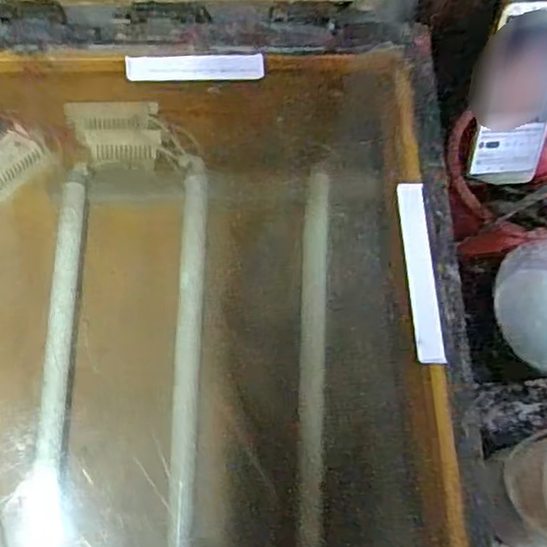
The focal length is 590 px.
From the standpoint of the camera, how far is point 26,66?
553 millimetres

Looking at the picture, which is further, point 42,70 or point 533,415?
point 533,415

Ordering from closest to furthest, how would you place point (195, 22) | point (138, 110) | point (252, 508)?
1. point (252, 508)
2. point (195, 22)
3. point (138, 110)

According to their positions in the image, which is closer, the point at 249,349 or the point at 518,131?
the point at 249,349

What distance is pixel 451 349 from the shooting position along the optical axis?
0.54m

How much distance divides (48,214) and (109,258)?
0.08 m

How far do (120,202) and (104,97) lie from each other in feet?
0.36

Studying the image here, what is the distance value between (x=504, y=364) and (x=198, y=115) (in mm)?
427

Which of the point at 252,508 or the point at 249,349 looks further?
the point at 249,349

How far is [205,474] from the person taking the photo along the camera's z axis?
0.55 m

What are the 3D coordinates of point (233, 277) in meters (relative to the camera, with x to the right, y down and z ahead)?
(-0.049, 0.008, 0.650)

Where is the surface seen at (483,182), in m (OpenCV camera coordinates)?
(0.202, -0.082, 0.697)

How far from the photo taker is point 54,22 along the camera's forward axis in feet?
1.82

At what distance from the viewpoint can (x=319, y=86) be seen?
2.189 ft

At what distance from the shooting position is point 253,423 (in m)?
0.58

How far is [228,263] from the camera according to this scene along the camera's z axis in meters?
0.66

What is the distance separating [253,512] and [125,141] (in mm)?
398

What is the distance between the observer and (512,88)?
0.66 meters

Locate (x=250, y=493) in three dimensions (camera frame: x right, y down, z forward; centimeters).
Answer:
(-2.3, 21.3, 54.5)

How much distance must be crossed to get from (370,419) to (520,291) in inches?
10.68

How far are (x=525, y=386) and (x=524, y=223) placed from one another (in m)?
0.19

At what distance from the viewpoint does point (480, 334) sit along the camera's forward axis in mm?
688

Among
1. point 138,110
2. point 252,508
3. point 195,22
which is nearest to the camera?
point 252,508
